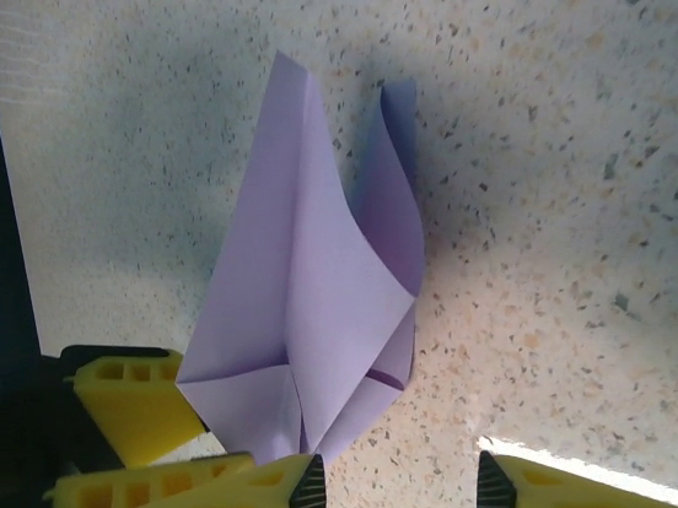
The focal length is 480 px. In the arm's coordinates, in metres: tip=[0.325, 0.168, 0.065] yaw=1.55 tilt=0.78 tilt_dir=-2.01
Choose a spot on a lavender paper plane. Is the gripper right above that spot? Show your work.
Lavender paper plane: at (299, 356)
Spot straight below the gripper: (539, 396)
Error right in the image ≈ -0.072 m
Error up in the image ≈ 0.005 m
Image right, in the arm's axes = (cos(yaw), sin(yaw)) = (cos(1.55), sin(1.55)) = (0.021, 1.000)
Image up, in the arm's axes = (-sin(yaw), cos(yaw)) = (-1.000, 0.021)
Move = error right · image right + error up · image up = -0.072 · (0.021, 1.000) + 0.005 · (-1.000, 0.021) = (-0.007, -0.072) m
New position = tip + move = (0.325, 0.168) + (-0.007, -0.072) = (0.318, 0.096) m
Distance to move = √((-0.007)² + (-0.072)²) = 0.072 m
Lined up (within 0.02 m)? 0.072 ≥ 0.02, so no
